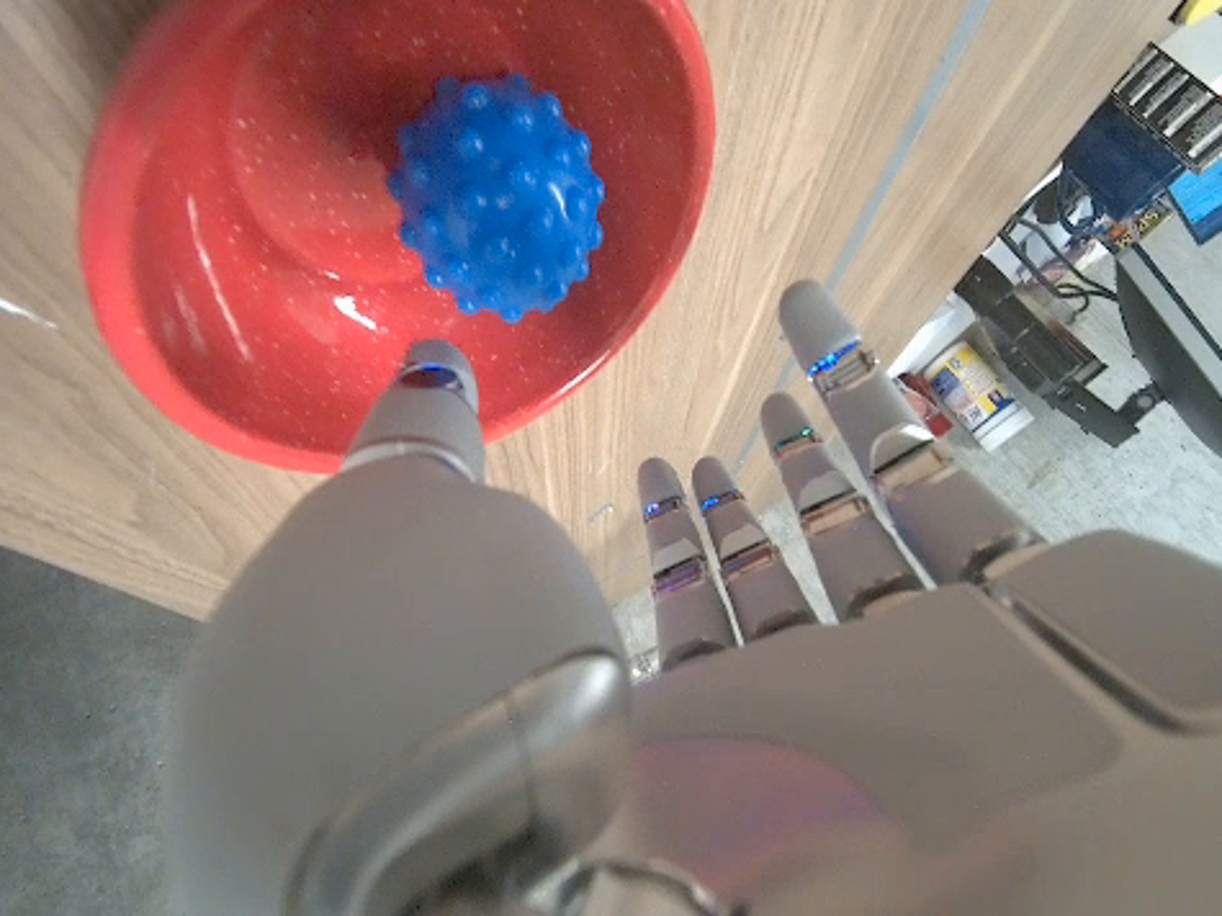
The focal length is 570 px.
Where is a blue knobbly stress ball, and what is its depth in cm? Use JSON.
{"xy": [495, 194], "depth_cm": 13.7}
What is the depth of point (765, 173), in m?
0.289
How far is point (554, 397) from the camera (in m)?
0.234
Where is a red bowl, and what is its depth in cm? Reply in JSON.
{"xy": [201, 351], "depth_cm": 15.0}
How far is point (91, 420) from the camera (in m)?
0.188
